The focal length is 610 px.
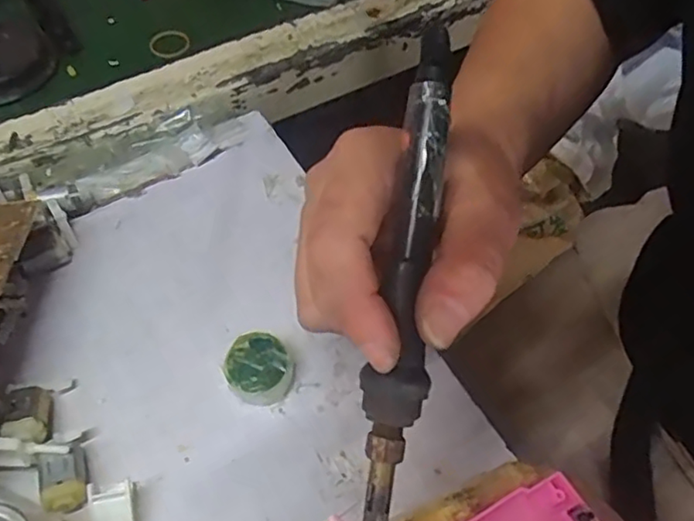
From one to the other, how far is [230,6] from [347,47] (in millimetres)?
108

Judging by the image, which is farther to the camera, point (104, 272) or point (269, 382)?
point (104, 272)

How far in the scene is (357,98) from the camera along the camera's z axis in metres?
0.488

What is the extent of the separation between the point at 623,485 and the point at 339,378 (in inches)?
6.96

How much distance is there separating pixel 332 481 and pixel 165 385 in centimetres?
9.7

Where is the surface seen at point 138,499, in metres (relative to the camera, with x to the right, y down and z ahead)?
(-0.095, 0.109, 0.268)

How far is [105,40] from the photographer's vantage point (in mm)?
468

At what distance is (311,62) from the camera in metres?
0.440

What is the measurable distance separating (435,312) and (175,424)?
0.161 m

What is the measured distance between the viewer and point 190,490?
0.893 ft

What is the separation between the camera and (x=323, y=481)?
278 millimetres

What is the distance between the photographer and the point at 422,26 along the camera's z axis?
0.478 metres

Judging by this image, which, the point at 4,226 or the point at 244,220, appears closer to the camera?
the point at 4,226

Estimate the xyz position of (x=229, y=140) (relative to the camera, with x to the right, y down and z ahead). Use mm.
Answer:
(-77, -78, 401)

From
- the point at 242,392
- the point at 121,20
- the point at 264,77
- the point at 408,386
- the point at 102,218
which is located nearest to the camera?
the point at 408,386

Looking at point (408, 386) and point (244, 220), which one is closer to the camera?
point (408, 386)

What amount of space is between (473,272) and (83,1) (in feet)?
1.420

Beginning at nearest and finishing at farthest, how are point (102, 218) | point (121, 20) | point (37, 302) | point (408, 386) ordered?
point (408, 386)
point (37, 302)
point (102, 218)
point (121, 20)

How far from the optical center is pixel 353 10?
0.468 metres

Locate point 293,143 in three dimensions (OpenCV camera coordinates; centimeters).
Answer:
(-4.2, -9.0, 47.9)

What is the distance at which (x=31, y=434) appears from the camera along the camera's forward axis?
0.268 meters

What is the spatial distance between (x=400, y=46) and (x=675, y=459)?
1.091 ft

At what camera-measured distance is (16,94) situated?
41.5 cm
